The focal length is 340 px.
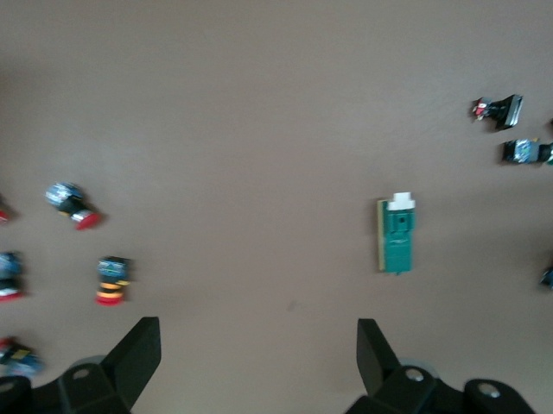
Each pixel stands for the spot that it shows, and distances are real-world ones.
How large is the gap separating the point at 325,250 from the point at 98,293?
39.3cm

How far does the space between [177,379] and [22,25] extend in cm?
62.8

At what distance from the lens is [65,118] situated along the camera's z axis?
534mm

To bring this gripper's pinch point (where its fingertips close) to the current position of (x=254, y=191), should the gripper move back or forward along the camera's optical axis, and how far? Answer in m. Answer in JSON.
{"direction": "forward", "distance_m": 0.395}

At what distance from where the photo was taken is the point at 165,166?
548 millimetres

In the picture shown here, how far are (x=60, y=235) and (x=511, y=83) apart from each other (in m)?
0.80

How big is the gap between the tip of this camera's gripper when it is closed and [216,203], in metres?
0.41

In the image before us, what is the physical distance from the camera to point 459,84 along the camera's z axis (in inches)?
21.91

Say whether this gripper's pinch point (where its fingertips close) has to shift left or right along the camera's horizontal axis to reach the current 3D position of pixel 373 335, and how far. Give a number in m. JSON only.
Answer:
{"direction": "right", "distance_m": 0.047}

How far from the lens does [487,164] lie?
572mm

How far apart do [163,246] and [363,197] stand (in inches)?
13.61

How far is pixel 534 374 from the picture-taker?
61.3 cm

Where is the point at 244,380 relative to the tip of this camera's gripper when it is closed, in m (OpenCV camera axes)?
(-0.050, 0.239, 0.425)

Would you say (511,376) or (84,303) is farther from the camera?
(511,376)

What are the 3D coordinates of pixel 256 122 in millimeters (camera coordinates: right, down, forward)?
(-38, -145, 548)

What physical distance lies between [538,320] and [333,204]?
436 mm

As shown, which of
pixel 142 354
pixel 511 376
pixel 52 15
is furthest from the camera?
pixel 511 376

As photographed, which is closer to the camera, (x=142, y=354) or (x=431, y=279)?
(x=142, y=354)

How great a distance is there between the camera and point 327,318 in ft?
1.92

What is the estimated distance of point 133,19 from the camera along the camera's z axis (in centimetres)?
52.4

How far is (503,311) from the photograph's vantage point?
59.9cm

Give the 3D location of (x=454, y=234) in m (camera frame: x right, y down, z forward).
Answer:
(0.305, 0.041, 0.582)

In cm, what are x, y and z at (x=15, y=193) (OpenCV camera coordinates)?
(-43.0, -2.8, 54.2)

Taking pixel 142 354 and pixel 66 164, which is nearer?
pixel 142 354

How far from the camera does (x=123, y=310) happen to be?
0.57m

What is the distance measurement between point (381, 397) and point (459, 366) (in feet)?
2.09

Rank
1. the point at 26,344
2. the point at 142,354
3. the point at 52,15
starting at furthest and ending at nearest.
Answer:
1. the point at 26,344
2. the point at 52,15
3. the point at 142,354
